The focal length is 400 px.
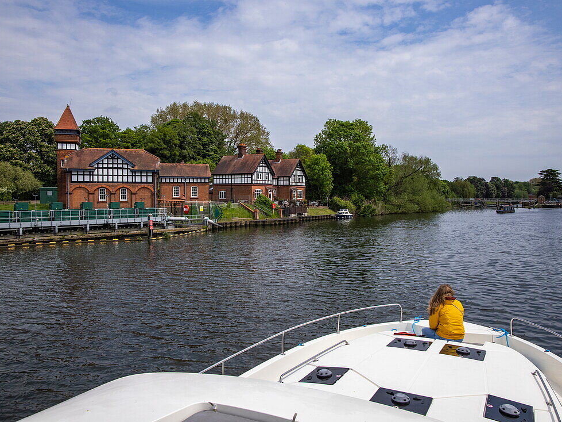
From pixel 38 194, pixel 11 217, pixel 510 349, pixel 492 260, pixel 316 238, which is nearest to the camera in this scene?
pixel 510 349

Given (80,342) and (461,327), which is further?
(80,342)

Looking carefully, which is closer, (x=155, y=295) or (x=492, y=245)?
(x=155, y=295)

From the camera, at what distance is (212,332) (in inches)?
508

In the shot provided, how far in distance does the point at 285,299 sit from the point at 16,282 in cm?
1300

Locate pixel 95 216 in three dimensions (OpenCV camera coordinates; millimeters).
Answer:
(-16748, 489, 36160)

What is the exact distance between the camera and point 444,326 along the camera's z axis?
8.07 m

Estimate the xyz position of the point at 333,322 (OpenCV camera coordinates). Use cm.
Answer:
(184, 391, 1417)

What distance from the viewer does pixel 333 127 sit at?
257 ft

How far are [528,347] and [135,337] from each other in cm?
1055

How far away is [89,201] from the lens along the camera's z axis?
161 ft

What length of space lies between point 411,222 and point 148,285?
47.0 metres

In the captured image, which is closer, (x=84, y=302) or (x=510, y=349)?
(x=510, y=349)

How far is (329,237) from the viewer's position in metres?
39.0

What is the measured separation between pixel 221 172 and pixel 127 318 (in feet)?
169

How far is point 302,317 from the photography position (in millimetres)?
14362

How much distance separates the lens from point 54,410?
119 inches

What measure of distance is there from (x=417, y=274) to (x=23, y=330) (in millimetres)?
17988

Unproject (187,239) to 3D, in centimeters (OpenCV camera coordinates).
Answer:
(-866, 263, 3722)

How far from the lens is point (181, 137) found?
69065mm

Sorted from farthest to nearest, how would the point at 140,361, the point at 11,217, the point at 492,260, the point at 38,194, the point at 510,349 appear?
the point at 38,194
the point at 11,217
the point at 492,260
the point at 140,361
the point at 510,349

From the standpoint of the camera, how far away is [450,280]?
67.0 feet

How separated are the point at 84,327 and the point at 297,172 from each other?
2327 inches
